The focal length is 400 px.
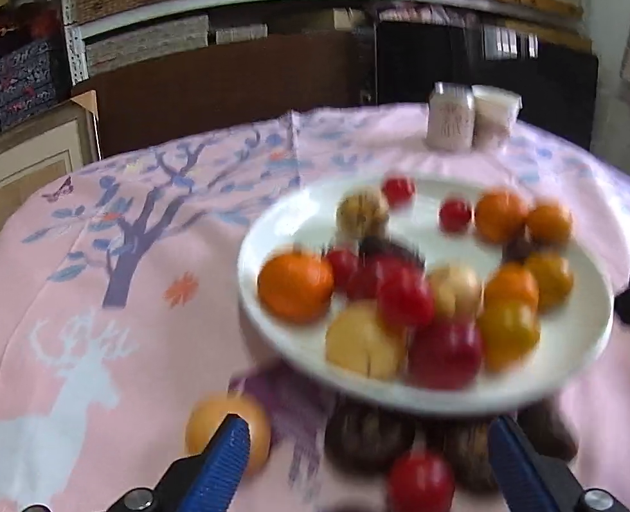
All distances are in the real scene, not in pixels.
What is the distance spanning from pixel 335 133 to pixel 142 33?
0.890 meters

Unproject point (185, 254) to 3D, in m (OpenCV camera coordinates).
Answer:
(-0.113, -0.004, 0.332)

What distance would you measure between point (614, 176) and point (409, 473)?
1.743ft

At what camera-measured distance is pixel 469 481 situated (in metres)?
0.144

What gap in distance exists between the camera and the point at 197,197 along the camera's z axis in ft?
1.413

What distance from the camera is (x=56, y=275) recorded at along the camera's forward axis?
331 millimetres

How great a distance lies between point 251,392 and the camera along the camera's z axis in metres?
0.210

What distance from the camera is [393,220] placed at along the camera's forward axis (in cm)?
34.0

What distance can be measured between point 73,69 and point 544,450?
4.587 ft

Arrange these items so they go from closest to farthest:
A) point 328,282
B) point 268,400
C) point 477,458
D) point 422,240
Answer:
point 477,458 → point 268,400 → point 328,282 → point 422,240

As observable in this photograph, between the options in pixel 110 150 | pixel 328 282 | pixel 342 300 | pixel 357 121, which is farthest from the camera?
pixel 110 150

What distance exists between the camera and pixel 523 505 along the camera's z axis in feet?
0.228

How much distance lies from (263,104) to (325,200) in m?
0.957

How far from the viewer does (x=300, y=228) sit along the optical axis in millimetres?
317

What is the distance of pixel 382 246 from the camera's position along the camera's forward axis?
25.0cm

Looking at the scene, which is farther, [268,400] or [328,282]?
[328,282]

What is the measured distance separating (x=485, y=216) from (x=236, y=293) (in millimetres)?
202

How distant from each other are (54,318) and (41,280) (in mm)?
82

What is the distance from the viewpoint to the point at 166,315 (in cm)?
27.2

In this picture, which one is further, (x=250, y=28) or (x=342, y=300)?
(x=250, y=28)

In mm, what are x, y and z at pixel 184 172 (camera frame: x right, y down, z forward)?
(-178, -117, 514)

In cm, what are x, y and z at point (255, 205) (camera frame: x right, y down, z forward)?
(-6.2, -5.3, 40.8)

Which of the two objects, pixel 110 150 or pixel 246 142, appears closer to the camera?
pixel 246 142
